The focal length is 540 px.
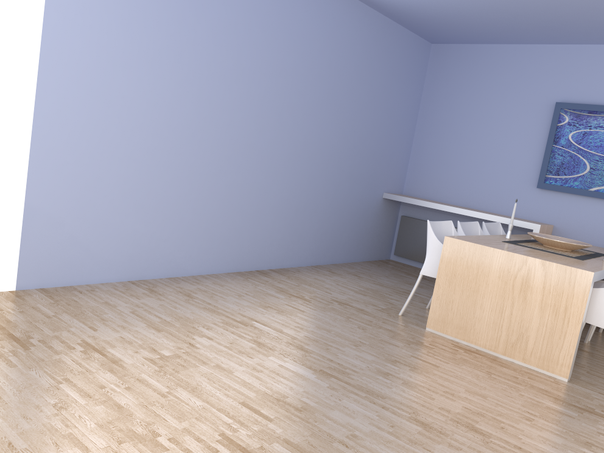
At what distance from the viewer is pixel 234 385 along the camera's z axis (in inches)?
101

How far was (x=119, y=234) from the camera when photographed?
12.6 feet

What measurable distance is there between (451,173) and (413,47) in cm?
153

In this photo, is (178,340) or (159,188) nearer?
(178,340)

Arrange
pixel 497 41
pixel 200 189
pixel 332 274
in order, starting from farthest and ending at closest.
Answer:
pixel 497 41 > pixel 332 274 > pixel 200 189

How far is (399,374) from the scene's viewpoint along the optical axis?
120 inches

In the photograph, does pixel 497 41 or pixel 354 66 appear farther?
pixel 497 41

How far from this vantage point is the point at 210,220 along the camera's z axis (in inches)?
176

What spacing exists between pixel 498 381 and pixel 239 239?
2.45 m

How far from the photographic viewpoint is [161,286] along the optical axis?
3.98 meters

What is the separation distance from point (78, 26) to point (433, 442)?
3.06 meters

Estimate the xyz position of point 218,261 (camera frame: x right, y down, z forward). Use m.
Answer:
(-0.71, 0.30, 4.63)

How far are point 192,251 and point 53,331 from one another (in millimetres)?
1635

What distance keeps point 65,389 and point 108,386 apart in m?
0.17

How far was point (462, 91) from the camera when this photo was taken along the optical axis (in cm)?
629

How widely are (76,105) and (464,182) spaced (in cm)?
438

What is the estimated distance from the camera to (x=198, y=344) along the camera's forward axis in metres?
3.00

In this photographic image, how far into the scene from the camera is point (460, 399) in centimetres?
285

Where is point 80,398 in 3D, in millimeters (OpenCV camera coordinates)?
(-905, 703, 2215)

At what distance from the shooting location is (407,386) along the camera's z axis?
2.90 meters

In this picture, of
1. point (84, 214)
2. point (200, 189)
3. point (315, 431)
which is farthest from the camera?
point (200, 189)

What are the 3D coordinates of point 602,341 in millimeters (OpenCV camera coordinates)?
(2556, 976, 4577)

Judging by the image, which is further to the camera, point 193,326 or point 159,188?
point 159,188
